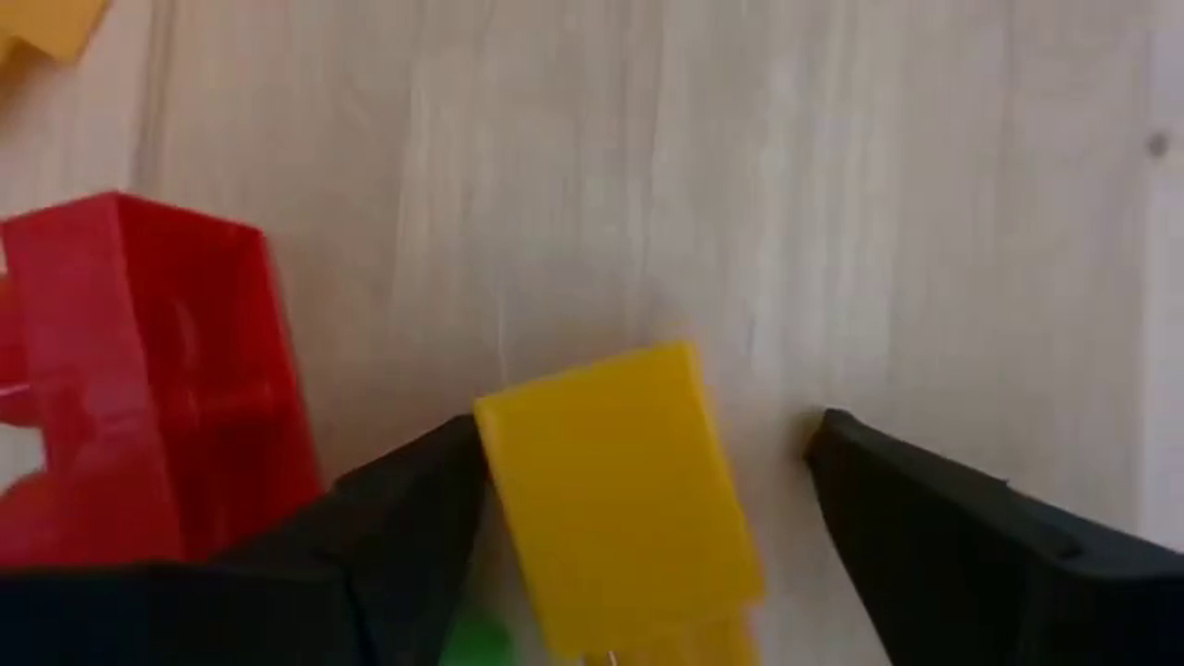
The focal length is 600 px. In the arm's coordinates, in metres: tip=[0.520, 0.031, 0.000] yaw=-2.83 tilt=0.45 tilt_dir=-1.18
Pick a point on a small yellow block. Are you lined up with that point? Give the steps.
Small yellow block: pixel (598, 435)
Going straight down, the gripper lands at: (652, 437)
Error right in the picture ≈ -0.010 m
Error up in the picture ≈ 0.003 m
Picture right, in the arm's axes = (cos(yaw), sin(yaw)) = (cos(-2.83), sin(-2.83)) = (-0.952, -0.307)
Picture up, in the arm's axes = (-sin(yaw), cos(yaw)) = (0.307, -0.952)
Move = error right · picture right + error up · picture up = -0.010 · (-0.952, -0.307) + 0.003 · (0.307, -0.952) = (0.010, 0.000) m
Target = tip + move = (0.520, 0.031) + (0.010, 0.000) = (0.530, 0.031) m
Distance to move = √(0.010² + 0.000²) = 0.010 m
Lined up (within 0.02 m)? 0.010 < 0.02, so yes
